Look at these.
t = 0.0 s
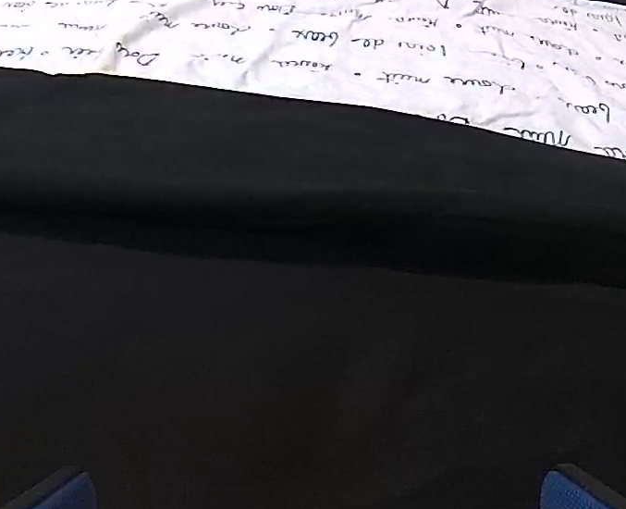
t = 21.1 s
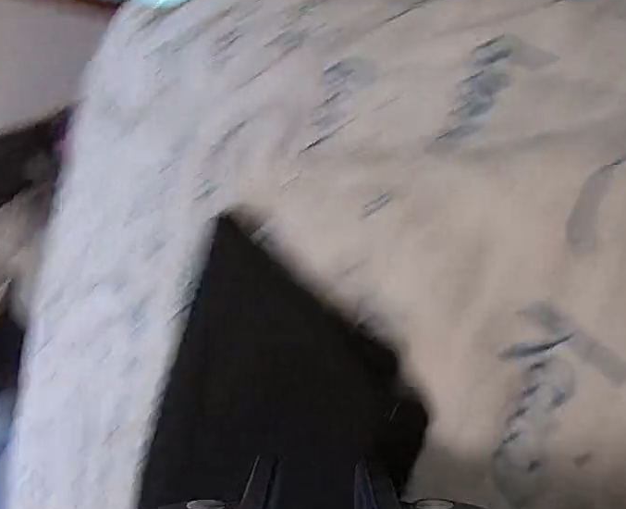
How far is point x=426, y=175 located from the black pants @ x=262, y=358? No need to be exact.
~7 centimetres.
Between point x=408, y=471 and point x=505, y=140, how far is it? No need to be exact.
~7 centimetres.
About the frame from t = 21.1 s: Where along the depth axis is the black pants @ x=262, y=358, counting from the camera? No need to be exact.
~18 centimetres.
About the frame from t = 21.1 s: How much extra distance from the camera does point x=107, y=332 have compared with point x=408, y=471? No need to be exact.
~27 centimetres.
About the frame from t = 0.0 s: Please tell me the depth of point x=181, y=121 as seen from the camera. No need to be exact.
~35 centimetres.
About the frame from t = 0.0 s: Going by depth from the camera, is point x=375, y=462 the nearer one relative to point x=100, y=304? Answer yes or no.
Yes.
